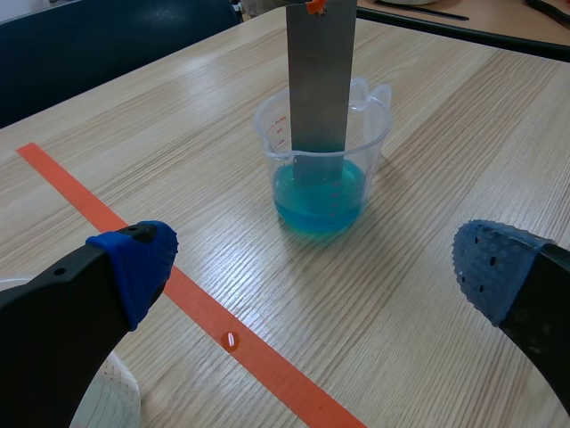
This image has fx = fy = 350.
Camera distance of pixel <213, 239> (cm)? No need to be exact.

approximately 28 cm

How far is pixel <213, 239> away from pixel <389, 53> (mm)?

approximately 388 mm

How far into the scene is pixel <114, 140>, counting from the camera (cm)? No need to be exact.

approximately 39 cm

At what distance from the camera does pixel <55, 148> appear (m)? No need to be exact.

approximately 0.39 m

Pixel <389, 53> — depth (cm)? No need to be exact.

approximately 49 cm

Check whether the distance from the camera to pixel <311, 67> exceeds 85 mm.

yep

